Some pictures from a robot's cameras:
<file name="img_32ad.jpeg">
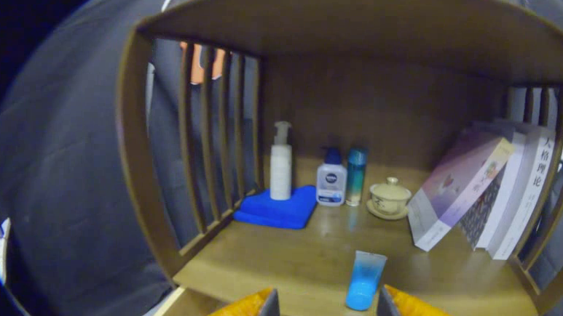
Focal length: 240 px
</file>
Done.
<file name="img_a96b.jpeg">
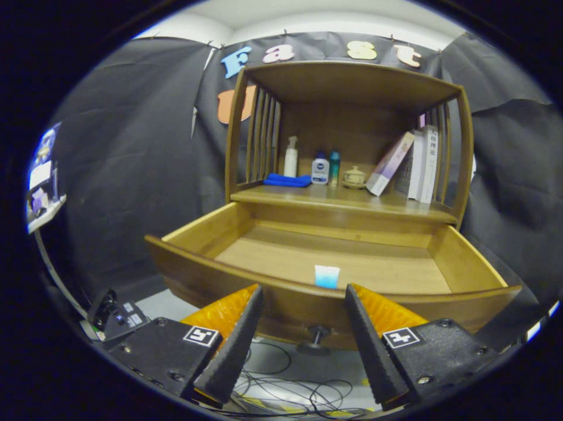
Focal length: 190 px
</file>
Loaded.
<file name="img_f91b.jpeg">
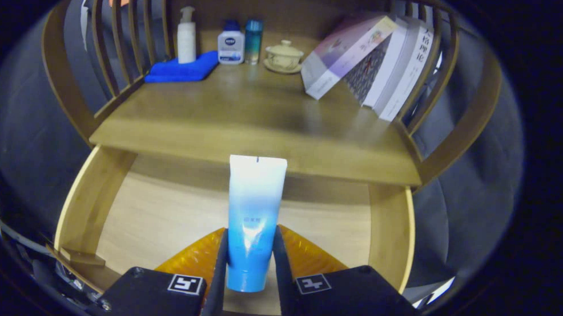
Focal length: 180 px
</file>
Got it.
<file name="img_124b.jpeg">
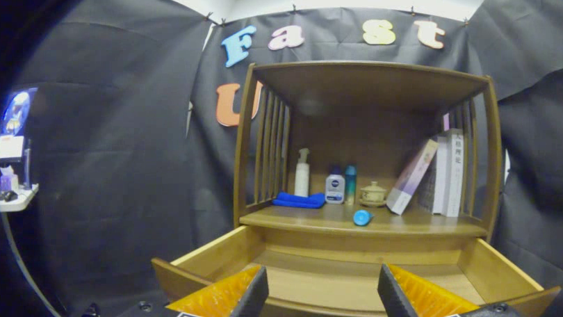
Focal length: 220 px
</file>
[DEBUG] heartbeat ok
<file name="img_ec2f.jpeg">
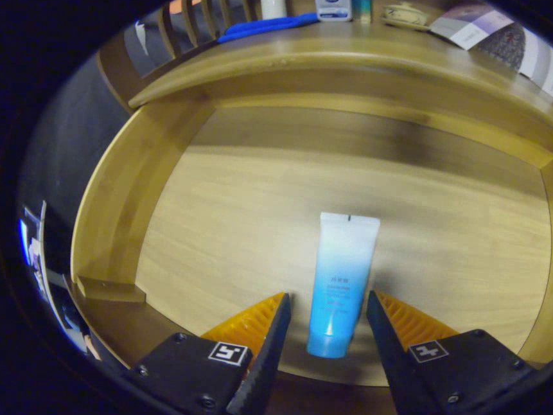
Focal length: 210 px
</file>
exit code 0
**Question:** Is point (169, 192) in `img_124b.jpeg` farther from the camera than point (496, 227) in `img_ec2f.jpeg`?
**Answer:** yes

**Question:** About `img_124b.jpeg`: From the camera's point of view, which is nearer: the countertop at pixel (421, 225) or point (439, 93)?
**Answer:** the countertop at pixel (421, 225)

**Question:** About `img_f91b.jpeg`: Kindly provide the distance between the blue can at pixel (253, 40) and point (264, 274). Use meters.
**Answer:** 0.467 m

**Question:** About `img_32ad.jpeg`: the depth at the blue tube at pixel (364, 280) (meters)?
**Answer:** 0.217 m

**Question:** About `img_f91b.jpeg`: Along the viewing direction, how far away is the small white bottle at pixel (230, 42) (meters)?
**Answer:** 0.317 m

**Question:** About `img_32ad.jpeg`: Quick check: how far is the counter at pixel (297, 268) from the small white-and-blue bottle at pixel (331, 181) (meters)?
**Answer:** 0.228 m

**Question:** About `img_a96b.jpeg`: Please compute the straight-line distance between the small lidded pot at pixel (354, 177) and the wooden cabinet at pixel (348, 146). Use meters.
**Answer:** 0.155 m

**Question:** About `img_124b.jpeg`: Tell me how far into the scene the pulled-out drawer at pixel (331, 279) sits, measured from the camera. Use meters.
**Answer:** 0.382 m

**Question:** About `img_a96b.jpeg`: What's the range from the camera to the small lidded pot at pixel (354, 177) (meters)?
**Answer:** 0.585 m

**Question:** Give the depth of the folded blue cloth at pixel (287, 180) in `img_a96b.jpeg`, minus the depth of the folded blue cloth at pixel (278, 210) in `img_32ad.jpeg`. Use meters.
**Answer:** 0.178 m

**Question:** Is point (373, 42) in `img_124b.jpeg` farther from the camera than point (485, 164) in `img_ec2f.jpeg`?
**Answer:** yes

